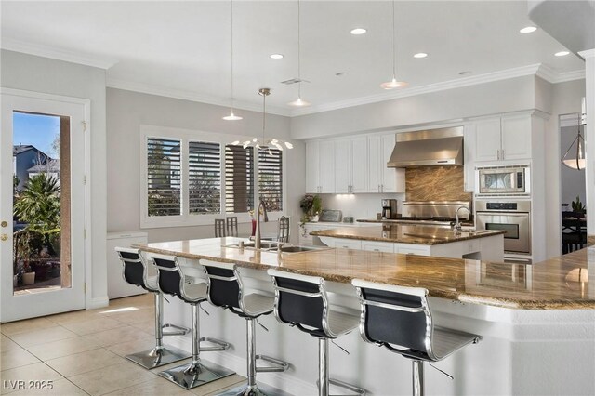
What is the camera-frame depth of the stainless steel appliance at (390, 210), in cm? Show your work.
Edge pixels: (389, 198), (389, 219)
Physical size across the line of sight ≈ 34.6 cm
Apparent size = 219 - 198 = 21 px
Focal length ≈ 450 px
Depth = focal length * physical size / apparent size = 450 * 34.6 / 21 = 741.4 cm
